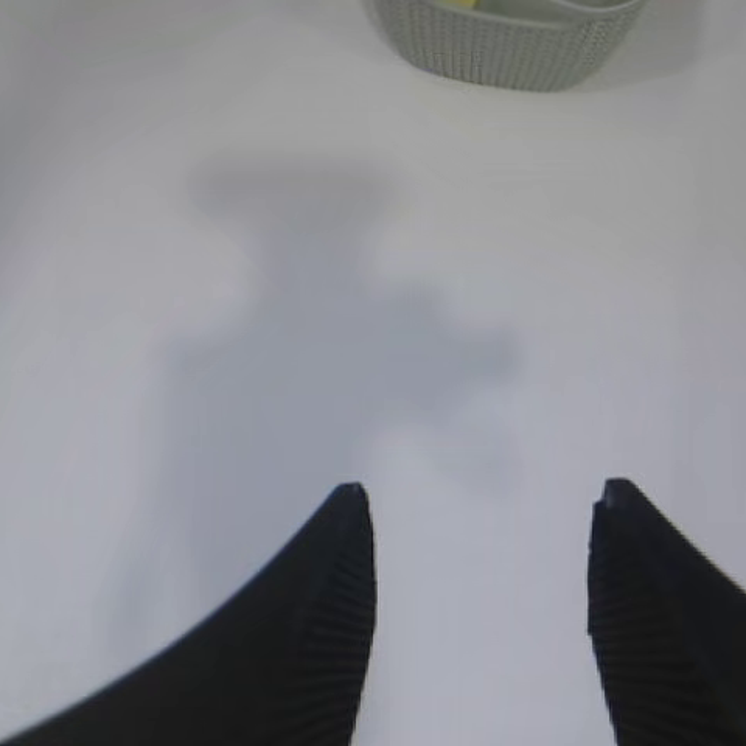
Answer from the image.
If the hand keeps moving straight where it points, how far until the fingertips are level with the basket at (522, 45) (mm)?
315 mm

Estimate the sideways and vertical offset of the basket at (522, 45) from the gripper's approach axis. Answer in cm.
right: 2.8 cm / up: 5.0 cm

